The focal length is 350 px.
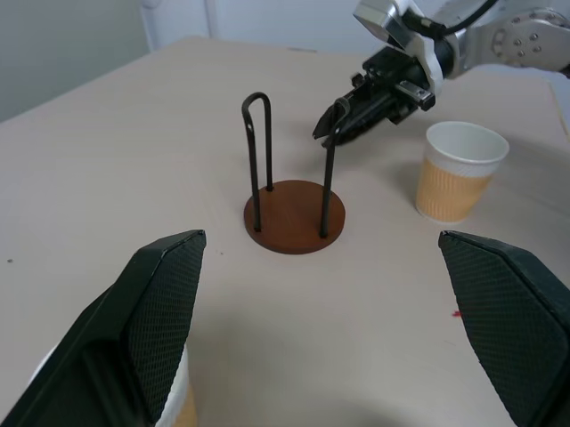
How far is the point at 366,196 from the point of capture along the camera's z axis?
38.5 centimetres

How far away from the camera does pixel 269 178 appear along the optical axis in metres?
0.386

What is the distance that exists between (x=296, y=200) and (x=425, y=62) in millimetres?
178

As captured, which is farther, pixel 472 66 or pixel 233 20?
pixel 233 20

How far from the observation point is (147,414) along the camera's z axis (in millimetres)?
67

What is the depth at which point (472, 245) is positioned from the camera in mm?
87

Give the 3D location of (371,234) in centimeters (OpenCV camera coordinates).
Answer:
(8.5, 1.9, 34.7)

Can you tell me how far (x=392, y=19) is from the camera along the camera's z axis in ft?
0.935

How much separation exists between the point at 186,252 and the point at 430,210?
30.7cm

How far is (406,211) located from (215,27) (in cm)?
80.4

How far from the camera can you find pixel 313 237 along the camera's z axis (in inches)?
13.20

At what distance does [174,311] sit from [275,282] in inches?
9.21

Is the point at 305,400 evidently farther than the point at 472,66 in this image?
No

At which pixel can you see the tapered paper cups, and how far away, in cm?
[460,172], 30.1 cm

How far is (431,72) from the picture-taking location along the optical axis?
1.041 ft

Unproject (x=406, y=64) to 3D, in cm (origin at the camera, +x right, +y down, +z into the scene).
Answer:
(11.2, -13.9, 32.1)

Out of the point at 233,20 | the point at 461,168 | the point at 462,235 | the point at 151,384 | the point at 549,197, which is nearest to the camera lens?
the point at 151,384

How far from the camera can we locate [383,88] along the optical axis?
13.01 inches
